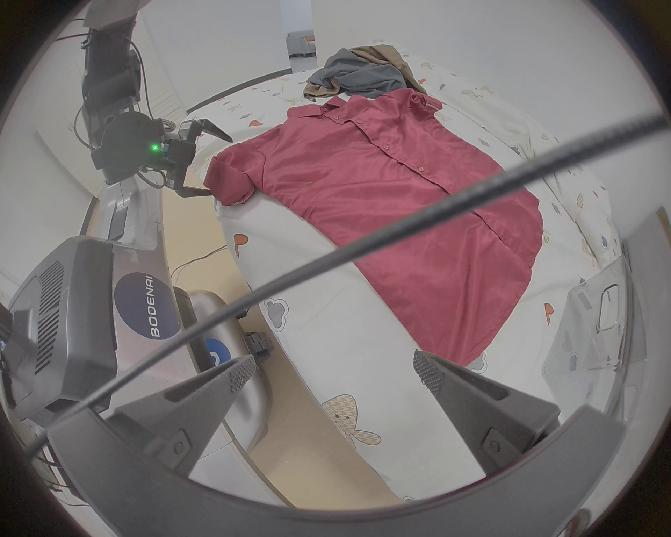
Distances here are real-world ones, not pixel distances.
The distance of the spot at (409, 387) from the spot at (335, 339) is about 10 cm.
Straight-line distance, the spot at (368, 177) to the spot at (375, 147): 10 cm.
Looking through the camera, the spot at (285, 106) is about 47 cm away.
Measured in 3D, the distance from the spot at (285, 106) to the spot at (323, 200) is 51 cm.
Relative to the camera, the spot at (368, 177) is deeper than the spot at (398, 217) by 4 cm.
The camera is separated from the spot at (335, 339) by 21 cm.
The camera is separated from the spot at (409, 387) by 18 cm.
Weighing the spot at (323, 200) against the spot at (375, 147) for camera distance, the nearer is the spot at (323, 200).
